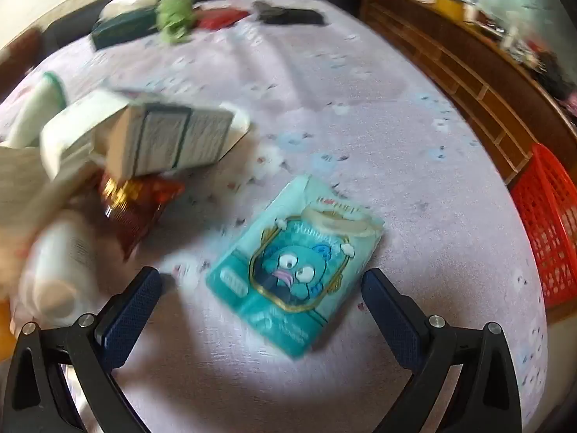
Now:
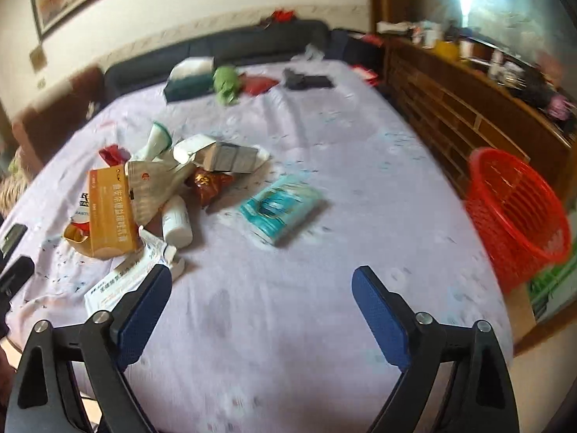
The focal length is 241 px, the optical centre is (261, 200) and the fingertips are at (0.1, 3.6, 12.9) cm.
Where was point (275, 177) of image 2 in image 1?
[270, 170]
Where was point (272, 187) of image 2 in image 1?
[276, 211]
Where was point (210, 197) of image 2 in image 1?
[136, 233]
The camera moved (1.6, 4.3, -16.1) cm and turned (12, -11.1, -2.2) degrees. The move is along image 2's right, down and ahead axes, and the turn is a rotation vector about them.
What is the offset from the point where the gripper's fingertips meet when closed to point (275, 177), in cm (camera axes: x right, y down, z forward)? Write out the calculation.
Match in image 1: (270, 170)
Lens distortion: small
Without the rotation = (270, 170) rotated by (-12, 11.1, 2.2) degrees = (318, 222)
Disparity in y = 222 − 177 = 45 px
Pixels from centre = 222 − 200 = 22 px
Depth = (focal length × move down − pixels from centre × move ahead) ÷ disparity = (241 × 4.3 − 22 × (-16.1)) ÷ 45 = (1036.3 − (-354.2)) ÷ 45 = 1390.5 ÷ 45 = 30.9 cm
Right of the camera = (x − centre x) × depth ÷ focal length = (275 − 261) × 30.9 ÷ 241 = 1.8 cm
Down from the camera = (y − centre y) × depth ÷ focal length = (177 − 200) × 30.9 ÷ 241 = -2.9 cm
From the fingertips = (right, down, depth) − fingertips = (1.8, -2.9, 30.9) − (0.1, 3.6, 12.9) = (1.7, -6.5, 18.0) cm
Between the fingers? no
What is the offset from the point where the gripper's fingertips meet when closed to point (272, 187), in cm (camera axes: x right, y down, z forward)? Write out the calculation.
Match in image 1: (276, 211)
Lens distortion: small
Without the rotation = (276, 211) rotated by (-12, 11.1, 2.2) degrees = (324, 266)
Disparity in y = 266 − 187 = 79 px
Pixels from centre = 266 − 200 = 66 px
Depth = (focal length × move down − pixels from centre × move ahead) ÷ disparity = (241 × 4.3 − 66 × (-16.1)) ÷ 79 = (1036.3 − (-1062.6)) ÷ 79 = 2098.9 ÷ 79 = 26.6 cm
Right of the camera = (x − centre x) × depth ÷ focal length = (272 − 261) × 26.6 ÷ 241 = 1.2 cm
Down from the camera = (y − centre y) × depth ÷ focal length = (187 − 200) × 26.6 ÷ 241 = -1.4 cm
From the fingertips = (right, down, depth) − fingertips = (1.2, -1.4, 26.6) − (0.1, 3.6, 12.9) = (1.1, -5.0, 13.7) cm
Between the fingers? no
